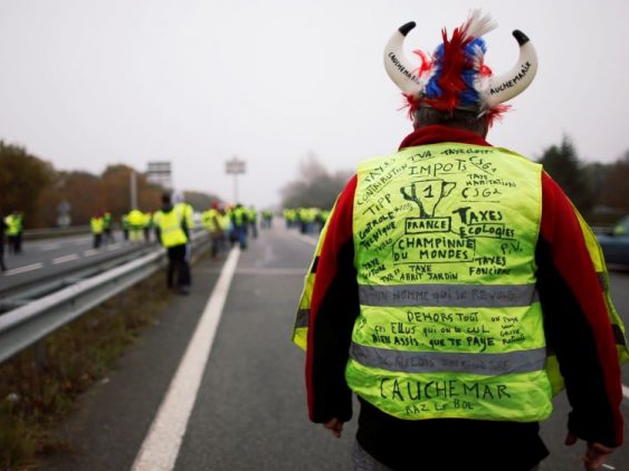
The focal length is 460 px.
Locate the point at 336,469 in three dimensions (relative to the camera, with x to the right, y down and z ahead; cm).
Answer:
(14, 144, 284)

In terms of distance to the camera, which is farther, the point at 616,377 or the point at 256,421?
the point at 256,421

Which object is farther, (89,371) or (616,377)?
(89,371)

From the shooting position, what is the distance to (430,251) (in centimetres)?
143

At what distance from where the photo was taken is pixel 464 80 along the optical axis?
5.08ft

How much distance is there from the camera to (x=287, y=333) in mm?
6282

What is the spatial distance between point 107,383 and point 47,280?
134 centimetres

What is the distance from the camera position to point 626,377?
4.43 metres

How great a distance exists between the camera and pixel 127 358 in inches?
200

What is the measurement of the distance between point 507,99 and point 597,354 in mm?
870

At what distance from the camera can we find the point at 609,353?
4.47 feet

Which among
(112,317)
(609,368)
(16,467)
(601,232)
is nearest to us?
(609,368)

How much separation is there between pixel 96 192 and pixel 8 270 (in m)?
59.5

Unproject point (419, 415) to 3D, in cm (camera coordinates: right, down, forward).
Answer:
(31, 53, 137)

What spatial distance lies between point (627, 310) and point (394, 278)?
7719mm

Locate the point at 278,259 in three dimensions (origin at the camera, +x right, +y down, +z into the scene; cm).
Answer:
(-129, 87, 1673)

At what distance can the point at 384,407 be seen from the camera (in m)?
1.42

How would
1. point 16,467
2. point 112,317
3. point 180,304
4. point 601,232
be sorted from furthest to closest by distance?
1. point 601,232
2. point 180,304
3. point 112,317
4. point 16,467

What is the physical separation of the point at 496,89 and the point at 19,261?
20.4 metres

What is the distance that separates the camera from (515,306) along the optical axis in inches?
54.3

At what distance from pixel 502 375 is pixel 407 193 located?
2.02 ft

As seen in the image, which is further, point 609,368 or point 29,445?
point 29,445

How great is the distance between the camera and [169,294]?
9153 millimetres
